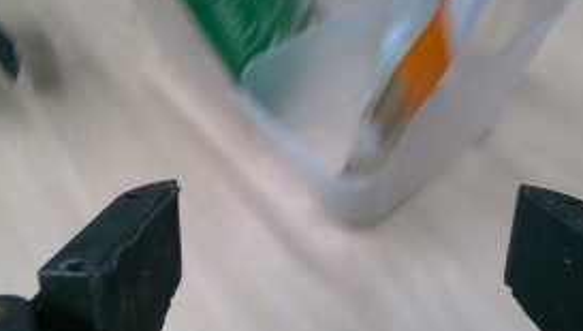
In this image, which is closer: the surface at 159,77 or the surface at 359,274? Reply in plain English. That's the surface at 359,274.
what is distance of the surface at 142,146 to the camera
Give it in cm. Reply in plain English. I'd estimate 29 cm.
Which is farther away in this picture, the surface at 468,319 or the surface at 451,203? Reply in plain English. The surface at 451,203, by depth.
Along the viewing direction, how far away is the surface at 221,169 in cm? Reply in plain English. Around 28 cm.
